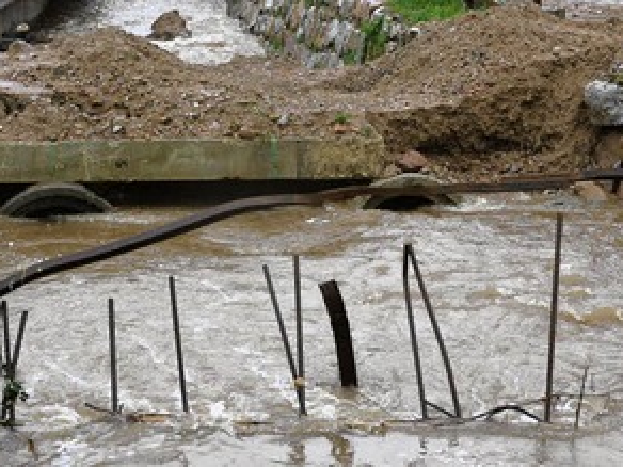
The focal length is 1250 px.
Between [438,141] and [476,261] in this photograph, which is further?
[438,141]

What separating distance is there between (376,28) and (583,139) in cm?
536

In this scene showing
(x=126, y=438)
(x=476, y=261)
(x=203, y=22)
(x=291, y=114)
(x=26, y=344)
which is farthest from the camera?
(x=203, y=22)

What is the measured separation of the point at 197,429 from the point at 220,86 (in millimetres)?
7435

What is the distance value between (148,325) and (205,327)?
0.35 meters

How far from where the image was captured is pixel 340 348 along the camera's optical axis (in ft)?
19.4

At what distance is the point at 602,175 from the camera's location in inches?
185

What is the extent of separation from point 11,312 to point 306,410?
269 centimetres

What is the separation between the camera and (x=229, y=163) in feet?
35.8

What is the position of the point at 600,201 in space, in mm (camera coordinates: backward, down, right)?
(-11019, -279, 2518)

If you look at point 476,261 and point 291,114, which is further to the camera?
point 291,114

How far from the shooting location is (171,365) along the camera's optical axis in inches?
263

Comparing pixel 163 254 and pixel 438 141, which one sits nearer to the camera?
pixel 163 254

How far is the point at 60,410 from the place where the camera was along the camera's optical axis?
5.92m

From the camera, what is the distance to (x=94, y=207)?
10916 mm

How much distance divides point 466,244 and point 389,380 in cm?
320

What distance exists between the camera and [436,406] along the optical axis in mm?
5751

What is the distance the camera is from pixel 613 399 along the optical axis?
6.25 m

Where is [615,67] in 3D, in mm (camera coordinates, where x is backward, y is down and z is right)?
(-11552, -1520, 2775)

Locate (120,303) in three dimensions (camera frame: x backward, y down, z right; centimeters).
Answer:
(-799, 45, -122)

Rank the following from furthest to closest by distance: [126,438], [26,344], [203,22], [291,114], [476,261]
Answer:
[203,22] → [291,114] → [476,261] → [26,344] → [126,438]

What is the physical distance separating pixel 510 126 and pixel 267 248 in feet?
11.7

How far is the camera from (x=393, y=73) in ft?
45.2
